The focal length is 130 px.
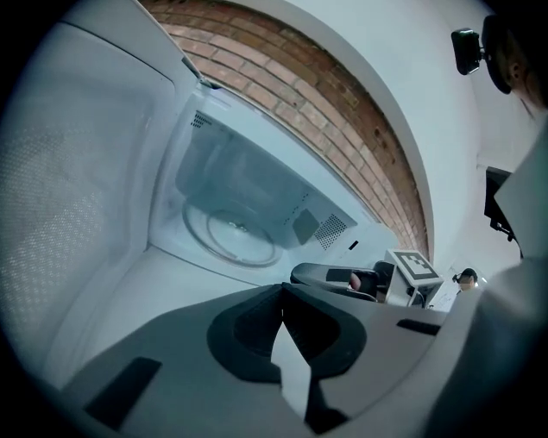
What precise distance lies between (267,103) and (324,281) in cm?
50.3

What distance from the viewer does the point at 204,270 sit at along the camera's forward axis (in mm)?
219

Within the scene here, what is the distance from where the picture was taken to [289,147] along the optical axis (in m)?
0.134

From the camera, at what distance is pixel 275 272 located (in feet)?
0.869

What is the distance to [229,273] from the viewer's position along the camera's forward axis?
0.744 feet

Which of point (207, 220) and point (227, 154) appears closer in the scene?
point (207, 220)

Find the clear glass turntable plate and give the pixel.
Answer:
(229, 236)

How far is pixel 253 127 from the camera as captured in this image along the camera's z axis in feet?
0.390

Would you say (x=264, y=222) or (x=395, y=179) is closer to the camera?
(x=264, y=222)

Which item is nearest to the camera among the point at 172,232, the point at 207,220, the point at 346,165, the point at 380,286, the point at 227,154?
the point at 380,286

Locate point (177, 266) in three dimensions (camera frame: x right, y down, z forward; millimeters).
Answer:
(-167, 83, 190)

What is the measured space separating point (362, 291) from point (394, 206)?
0.816 metres

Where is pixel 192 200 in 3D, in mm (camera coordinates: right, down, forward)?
(-186, -42, 270)

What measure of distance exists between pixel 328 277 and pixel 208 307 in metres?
0.129

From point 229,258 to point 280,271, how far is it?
0.388 ft

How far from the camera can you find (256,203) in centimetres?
41.9

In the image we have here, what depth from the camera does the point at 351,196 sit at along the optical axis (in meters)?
0.170

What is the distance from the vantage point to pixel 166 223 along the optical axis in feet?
0.588
